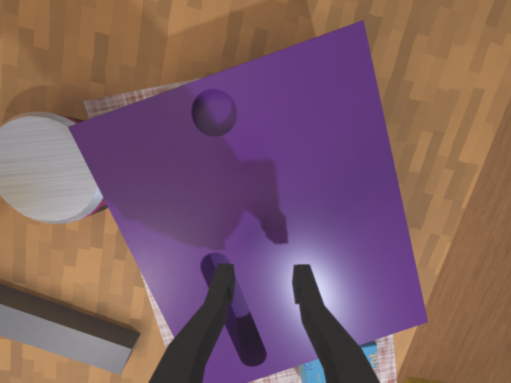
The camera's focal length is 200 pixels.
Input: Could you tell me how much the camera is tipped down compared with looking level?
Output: 80°
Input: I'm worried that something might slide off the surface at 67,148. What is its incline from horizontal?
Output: 0°
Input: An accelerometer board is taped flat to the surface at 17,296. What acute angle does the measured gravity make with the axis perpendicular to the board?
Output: 90°
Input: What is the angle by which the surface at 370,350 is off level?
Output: 1°
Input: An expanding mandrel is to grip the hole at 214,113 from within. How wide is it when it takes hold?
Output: 2.7 cm
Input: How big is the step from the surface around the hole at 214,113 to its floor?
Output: 0.9 cm
